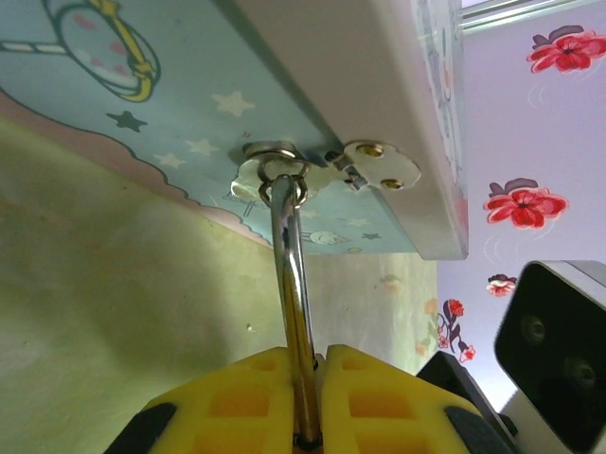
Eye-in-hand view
(1) What's the distance from my viewpoint to the shackle @ (292, 264)?
Solution: ~0.078 m
(2) what depth is the tin @ (142, 104) at
Solution: ~0.067 m
(3) In the actual world, the tin @ (142, 104) is how far from the shackle @ (292, 264)?
Solution: ~0.042 m
(4) Could you tell me how far apart the spot at (229, 389) and the spot at (164, 350) really are?
Solution: ~0.041 m
(5) From where this photo was taken, how far away is the spot at (426, 309)?
Solution: ~0.494 m
